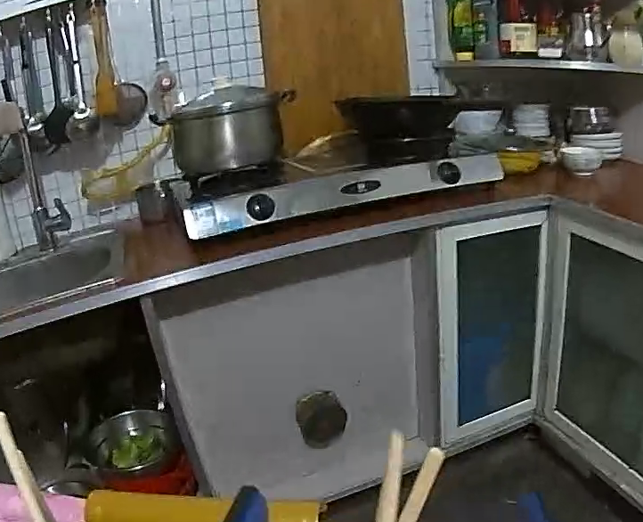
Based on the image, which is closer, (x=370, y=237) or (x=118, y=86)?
(x=370, y=237)

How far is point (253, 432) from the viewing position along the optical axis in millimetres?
1172

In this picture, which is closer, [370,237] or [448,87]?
[370,237]

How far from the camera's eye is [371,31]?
1.515 metres

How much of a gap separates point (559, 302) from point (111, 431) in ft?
3.683

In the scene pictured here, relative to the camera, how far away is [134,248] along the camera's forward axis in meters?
1.153

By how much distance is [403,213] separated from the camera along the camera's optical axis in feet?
3.645

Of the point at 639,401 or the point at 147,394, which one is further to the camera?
the point at 147,394

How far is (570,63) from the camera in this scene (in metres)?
1.319

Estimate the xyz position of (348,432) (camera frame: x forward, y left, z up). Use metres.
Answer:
(1.278, -0.062, -0.412)

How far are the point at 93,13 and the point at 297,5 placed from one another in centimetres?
55.4

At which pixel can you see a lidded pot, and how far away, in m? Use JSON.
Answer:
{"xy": [224, 131], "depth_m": 1.105}

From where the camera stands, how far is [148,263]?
1037 mm

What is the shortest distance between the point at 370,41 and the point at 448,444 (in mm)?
1150

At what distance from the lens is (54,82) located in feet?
4.036

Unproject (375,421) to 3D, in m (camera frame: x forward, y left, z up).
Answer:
(1.297, -0.129, -0.392)

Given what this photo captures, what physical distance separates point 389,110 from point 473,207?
305 millimetres

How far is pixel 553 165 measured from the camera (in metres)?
1.481
